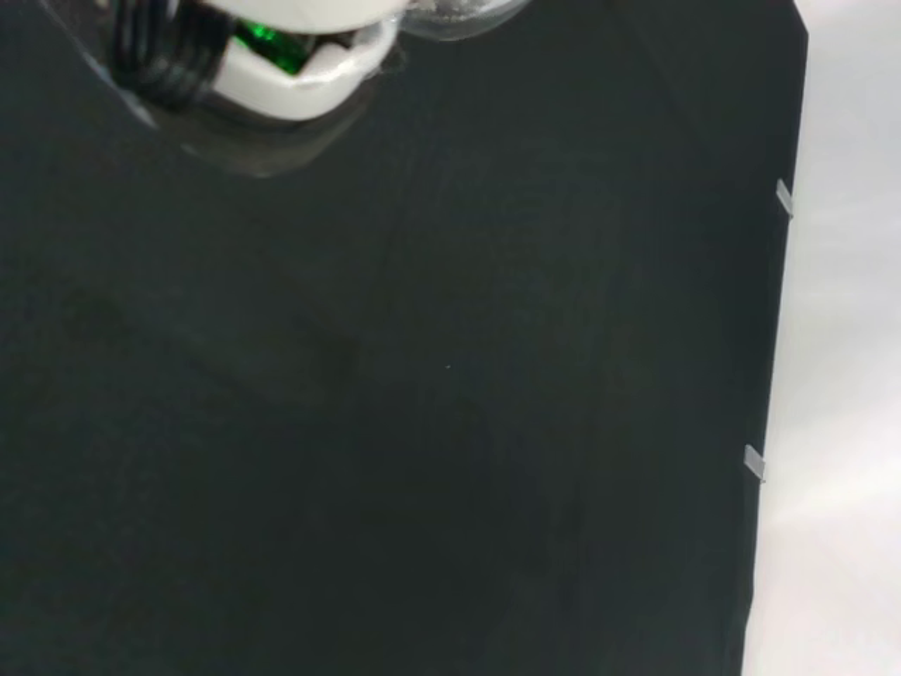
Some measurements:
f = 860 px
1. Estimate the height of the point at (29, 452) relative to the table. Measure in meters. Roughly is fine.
0.00 m.
